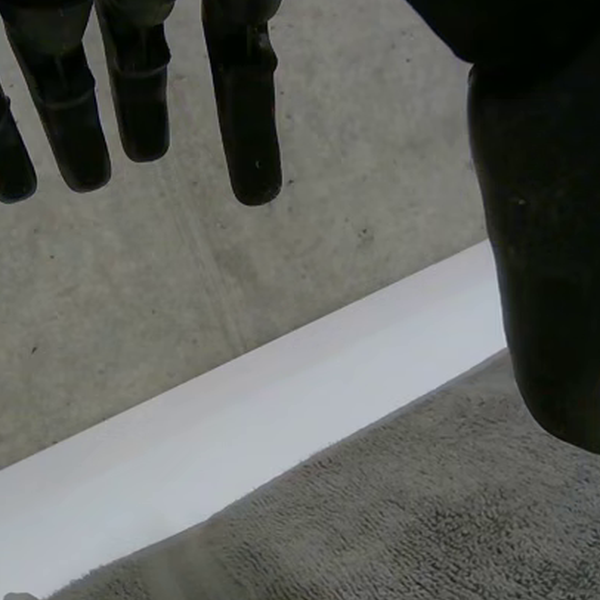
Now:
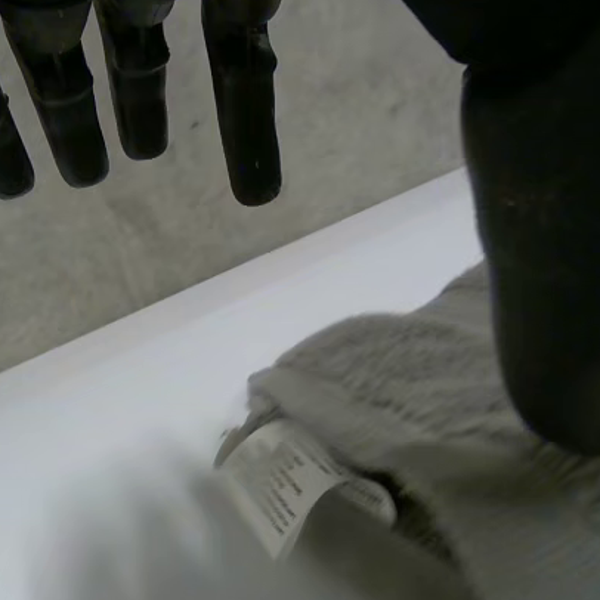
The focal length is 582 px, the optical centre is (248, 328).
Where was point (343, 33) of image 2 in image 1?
[423, 94]
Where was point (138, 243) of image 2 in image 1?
[238, 292]
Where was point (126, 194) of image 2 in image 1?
[228, 247]
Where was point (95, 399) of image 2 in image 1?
[230, 441]
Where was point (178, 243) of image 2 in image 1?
[274, 292]
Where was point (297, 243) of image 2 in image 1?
[385, 291]
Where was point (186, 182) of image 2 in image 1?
[282, 235]
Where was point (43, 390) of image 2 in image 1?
[170, 433]
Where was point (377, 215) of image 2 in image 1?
[462, 263]
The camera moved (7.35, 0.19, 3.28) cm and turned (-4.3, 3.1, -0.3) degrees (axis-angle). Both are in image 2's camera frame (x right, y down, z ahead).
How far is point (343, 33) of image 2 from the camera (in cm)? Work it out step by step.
In image 1: (423, 94)
Lens distortion: small
Without the rotation = (423, 94) rotated by (4.3, -3.1, 0.3) degrees = (396, 46)
Parallax in x = 396 - 343 = 53 px
Pixels from centre = 396 - 248 = 148 px
Depth = (focal length * move right - pixels from centre * move ahead) / parallax = (582 * 7.35 - 148 * 3.28) / 53 = (4277.7 - 485.44) / 53 = 3792.26 / 53 = 71.6 cm
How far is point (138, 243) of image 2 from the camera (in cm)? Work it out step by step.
In image 1: (238, 292)
Lens distortion: small
Without the rotation = (238, 292) rotated by (4.3, -3.1, 0.3) degrees = (207, 248)
Parallax in x = 207 - 138 = 69 px
Pixels from centre = 207 - 248 = -41 px
Depth = (focal length * move right - pixels from centre * move ahead) / parallax = (582 * 7.35 - (-41) * 3.28) / 69 = (4277.7 - (-134.48)) / 69 = 4412.18 / 69 = 63.9 cm
